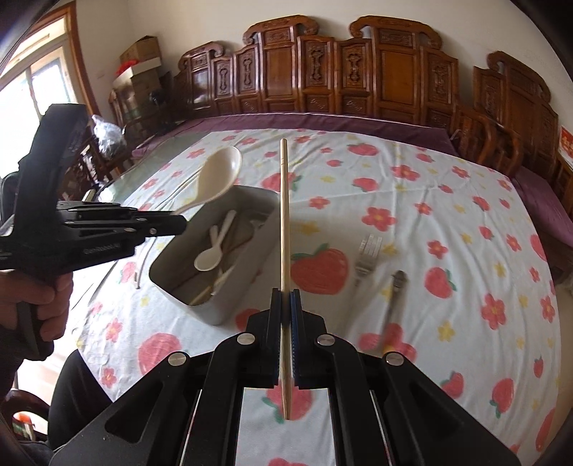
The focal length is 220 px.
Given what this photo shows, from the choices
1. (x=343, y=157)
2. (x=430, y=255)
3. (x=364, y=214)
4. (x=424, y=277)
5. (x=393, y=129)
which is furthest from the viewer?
(x=393, y=129)

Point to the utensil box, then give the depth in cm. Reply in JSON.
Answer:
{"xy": [229, 308], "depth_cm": 25.6}

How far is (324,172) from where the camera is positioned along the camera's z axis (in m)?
0.451

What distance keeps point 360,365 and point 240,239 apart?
303mm

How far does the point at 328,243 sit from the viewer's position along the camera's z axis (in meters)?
0.319

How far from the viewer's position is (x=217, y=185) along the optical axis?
21.7 centimetres

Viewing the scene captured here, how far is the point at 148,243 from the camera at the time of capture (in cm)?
38.0

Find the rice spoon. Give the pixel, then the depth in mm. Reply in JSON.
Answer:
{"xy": [218, 179], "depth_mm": 218}

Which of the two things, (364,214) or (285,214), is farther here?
(364,214)

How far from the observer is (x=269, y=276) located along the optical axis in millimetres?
296

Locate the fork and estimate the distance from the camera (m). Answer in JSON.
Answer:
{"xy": [367, 258], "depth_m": 0.292}

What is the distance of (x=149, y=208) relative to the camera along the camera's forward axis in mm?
467

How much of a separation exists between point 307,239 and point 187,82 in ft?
6.193

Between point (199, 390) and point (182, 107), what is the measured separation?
2100 millimetres

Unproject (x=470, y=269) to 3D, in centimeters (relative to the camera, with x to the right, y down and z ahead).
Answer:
(28.1, 4.2, 24.6)

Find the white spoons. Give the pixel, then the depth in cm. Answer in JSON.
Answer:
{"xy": [215, 247], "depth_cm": 32.3}

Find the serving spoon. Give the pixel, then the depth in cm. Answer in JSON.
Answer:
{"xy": [394, 297], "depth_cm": 24.7}

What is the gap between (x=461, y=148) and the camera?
26.36 inches

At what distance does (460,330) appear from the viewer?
0.640 feet

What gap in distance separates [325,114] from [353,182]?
89.4cm

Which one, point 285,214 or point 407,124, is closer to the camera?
point 285,214

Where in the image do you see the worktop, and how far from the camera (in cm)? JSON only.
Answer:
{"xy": [465, 200], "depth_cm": 34.2}

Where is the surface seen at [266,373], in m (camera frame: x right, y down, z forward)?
(-0.006, 0.045, 0.067)
